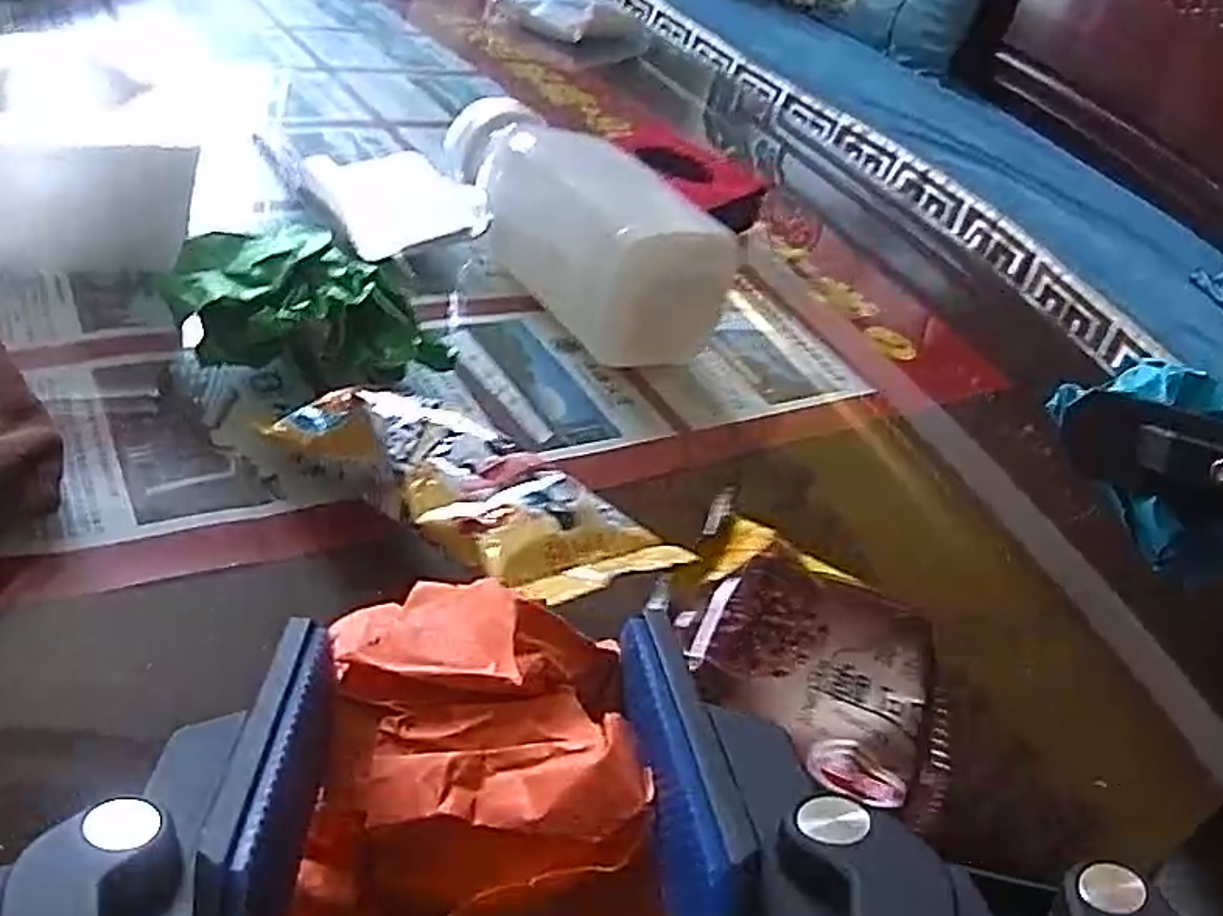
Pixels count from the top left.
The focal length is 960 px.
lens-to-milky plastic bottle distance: 12 in.
